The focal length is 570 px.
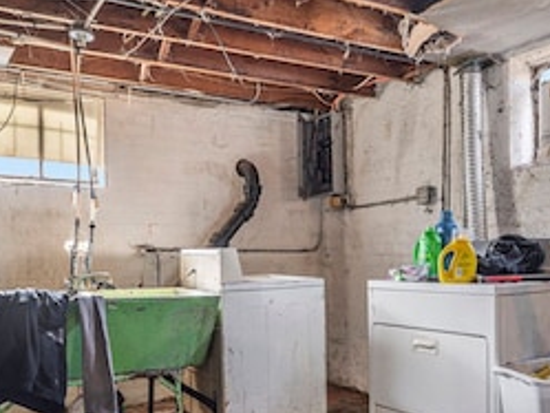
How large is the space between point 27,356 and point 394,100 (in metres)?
3.17

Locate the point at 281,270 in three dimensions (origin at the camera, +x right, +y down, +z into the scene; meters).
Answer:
(0.06, 0.59, 5.05)

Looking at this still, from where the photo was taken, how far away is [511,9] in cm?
303

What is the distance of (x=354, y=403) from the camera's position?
434 centimetres

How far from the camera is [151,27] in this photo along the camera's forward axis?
3377 mm

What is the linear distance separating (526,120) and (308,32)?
147cm

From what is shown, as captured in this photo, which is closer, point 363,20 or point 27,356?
point 27,356

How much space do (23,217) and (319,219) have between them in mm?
2490

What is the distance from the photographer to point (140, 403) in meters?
4.27

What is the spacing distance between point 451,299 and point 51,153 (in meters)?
3.10

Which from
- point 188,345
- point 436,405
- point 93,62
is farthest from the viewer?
point 93,62

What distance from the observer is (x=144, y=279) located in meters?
4.39

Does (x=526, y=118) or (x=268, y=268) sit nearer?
(x=526, y=118)

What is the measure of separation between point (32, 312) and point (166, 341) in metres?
0.73

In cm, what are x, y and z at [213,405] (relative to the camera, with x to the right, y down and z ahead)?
(-37, 121, 334)

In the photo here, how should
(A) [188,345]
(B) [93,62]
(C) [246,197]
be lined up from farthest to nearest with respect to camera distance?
(C) [246,197]
(B) [93,62]
(A) [188,345]

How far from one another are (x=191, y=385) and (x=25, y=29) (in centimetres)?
240

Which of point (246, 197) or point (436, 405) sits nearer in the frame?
point (436, 405)

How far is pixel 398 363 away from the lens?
8.98 feet

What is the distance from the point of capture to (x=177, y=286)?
13.3 feet

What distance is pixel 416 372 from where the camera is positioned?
2.64 metres

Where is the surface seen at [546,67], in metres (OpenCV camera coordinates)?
(1.64, -0.82, 3.57)

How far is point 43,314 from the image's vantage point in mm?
2782
